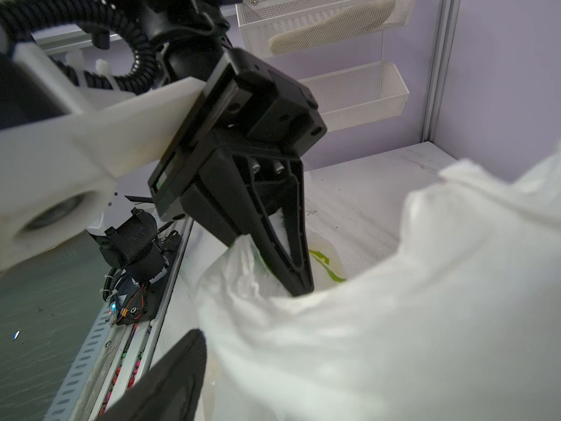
How far apart are the spot at (547,88) and the spot at (392,161) in real space, point to point?
1) 32cm
2) 66cm

1) 32cm

Tell me: the spot at (465,77) or the spot at (547,88), which is nearer the camera?
1) the spot at (547,88)
2) the spot at (465,77)

1) the spot at (547,88)

Check which of the spot at (162,34) and the spot at (392,161) is farther from the camera.
1) the spot at (162,34)
2) the spot at (392,161)

2) the spot at (392,161)

closest to cam between the spot at (96,371) and the spot at (99,139)?
1) the spot at (96,371)
2) the spot at (99,139)

2) the spot at (99,139)

